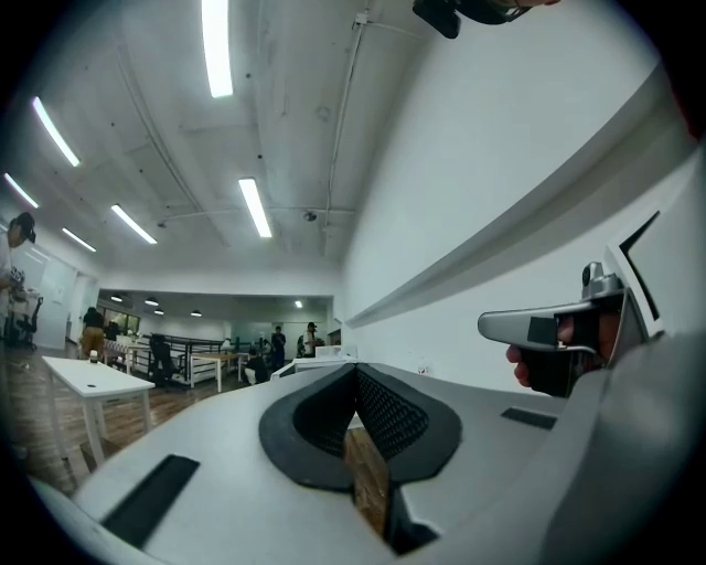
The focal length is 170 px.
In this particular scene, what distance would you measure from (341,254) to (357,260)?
1521 millimetres

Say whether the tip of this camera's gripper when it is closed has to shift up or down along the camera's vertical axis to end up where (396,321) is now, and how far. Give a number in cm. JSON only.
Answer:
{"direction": "down", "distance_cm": 32.8}

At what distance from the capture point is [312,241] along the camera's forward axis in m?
3.479

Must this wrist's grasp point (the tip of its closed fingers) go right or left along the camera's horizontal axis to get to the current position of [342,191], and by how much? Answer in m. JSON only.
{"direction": "left", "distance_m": 0.184}

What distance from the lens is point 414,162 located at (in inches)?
37.88

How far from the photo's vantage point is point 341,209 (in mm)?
2524

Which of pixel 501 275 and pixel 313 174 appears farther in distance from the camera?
pixel 313 174

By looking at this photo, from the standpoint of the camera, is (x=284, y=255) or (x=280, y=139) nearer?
(x=280, y=139)

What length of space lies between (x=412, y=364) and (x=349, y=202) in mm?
2307

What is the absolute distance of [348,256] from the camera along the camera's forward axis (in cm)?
305.7

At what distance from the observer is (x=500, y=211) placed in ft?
1.487

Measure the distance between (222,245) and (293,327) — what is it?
313.9cm

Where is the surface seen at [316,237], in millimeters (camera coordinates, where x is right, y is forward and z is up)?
(-814, 3395, 938)

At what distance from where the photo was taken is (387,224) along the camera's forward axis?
1401 millimetres

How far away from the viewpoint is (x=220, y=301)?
15.321 feet

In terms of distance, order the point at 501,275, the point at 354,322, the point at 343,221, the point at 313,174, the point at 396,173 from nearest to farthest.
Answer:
the point at 501,275 < the point at 396,173 < the point at 313,174 < the point at 343,221 < the point at 354,322

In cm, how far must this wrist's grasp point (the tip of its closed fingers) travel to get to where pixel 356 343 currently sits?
314.3

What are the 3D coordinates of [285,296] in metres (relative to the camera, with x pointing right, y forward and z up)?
(-1.542, 3.532, -0.309)

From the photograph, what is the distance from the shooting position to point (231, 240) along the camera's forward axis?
10.709 feet

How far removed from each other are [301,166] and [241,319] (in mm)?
4868

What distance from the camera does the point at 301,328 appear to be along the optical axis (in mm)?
5117

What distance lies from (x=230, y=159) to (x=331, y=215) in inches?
68.49

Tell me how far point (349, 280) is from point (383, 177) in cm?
185.8

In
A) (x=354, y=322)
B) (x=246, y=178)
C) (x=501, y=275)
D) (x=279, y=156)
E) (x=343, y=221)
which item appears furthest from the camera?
(x=354, y=322)

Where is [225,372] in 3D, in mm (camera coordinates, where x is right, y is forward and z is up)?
(-3712, 3751, -2594)

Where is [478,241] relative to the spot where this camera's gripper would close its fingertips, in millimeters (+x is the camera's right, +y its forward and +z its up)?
(534, 516, 235)

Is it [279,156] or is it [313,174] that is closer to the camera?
[279,156]
